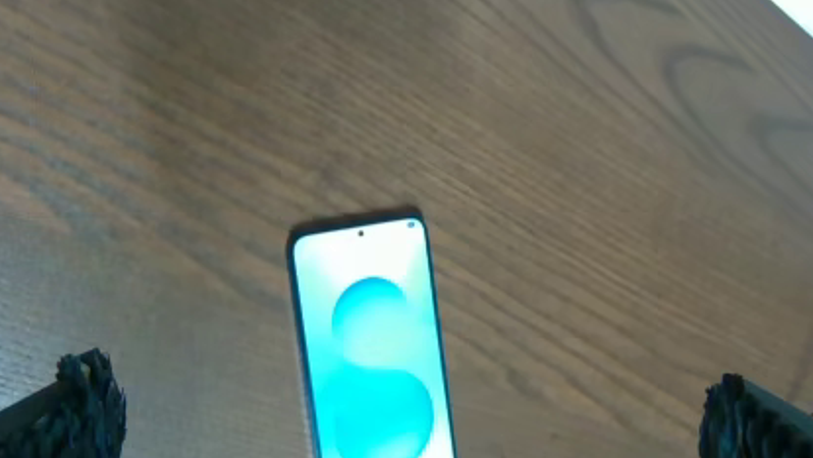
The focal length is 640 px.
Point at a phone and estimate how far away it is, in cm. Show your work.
Position in the image: (360, 264)
Edges: (304, 384), (445, 366)
Apparent size = √((445 - 304)² + (384 - 366)²) = 142 px
Real size ≈ 7.6 cm
Depth = focal length · real size / apparent size = 640 · 7.6 / 142 = 34.3 cm
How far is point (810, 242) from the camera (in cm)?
51.5
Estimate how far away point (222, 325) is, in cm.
29.8
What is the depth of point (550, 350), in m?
0.386
